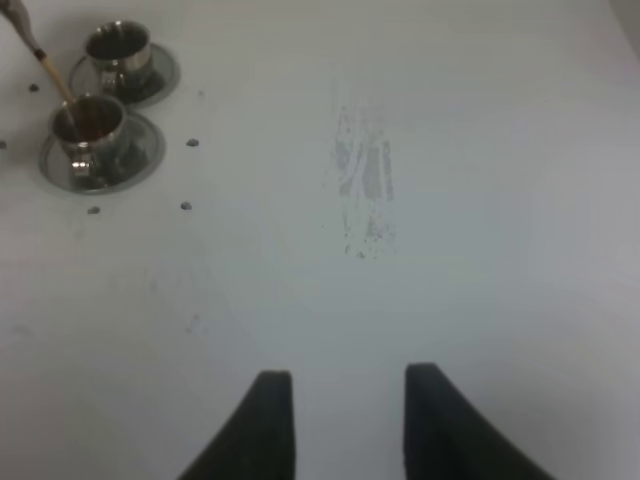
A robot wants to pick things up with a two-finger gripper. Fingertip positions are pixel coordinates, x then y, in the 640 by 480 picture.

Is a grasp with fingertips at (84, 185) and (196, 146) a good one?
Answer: No

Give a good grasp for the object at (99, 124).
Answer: [[38, 151], [146, 145]]

